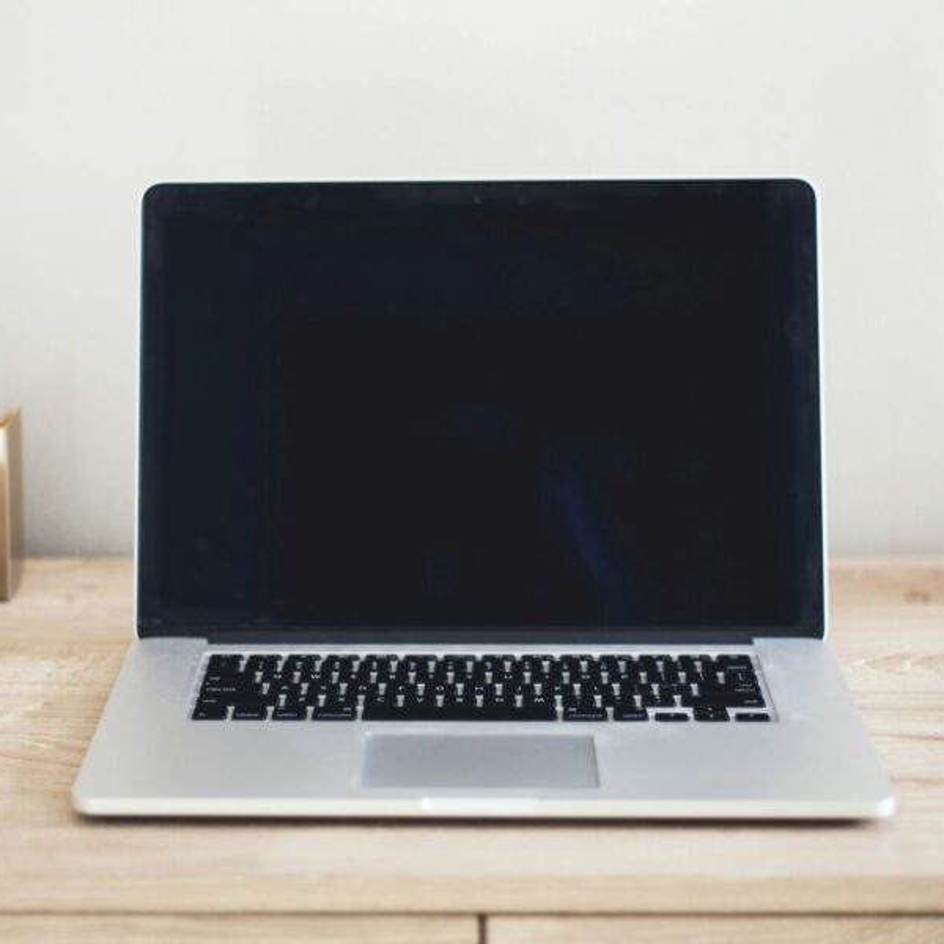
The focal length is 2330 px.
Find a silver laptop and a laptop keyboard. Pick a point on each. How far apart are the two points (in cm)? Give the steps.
Silver laptop: at (479, 508), depth ≈ 121.5 cm
Laptop keyboard: at (479, 688), depth ≈ 114.5 cm
Difference in the image plane ≈ 8.7 cm
Depth difference = 121.5 - 114.5 = 7.0 cm
Straight-line distance = √(difference in the image plane² + depth difference²) = √(8.7² + 7.0²) = 11.2 cm
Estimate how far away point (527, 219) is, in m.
1.210
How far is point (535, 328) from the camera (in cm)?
121.0
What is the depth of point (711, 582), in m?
1.212
